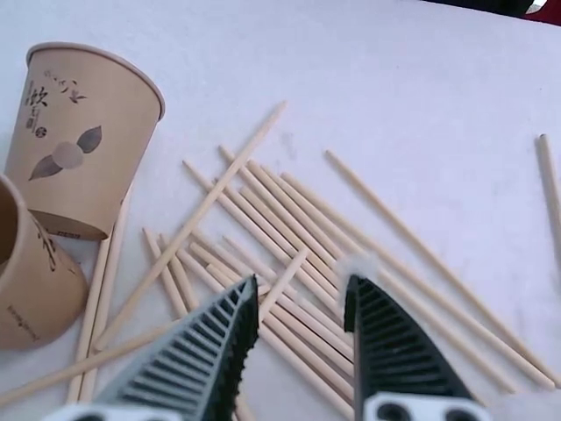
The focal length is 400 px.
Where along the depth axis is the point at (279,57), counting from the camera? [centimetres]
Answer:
25.4 cm
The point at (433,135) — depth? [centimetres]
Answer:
24.7 cm
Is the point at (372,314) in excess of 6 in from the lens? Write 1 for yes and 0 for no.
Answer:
0
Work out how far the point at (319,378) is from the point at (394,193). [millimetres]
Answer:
110 mm
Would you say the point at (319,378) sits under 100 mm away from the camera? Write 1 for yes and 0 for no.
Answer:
0
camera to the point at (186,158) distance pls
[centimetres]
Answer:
22.4 cm
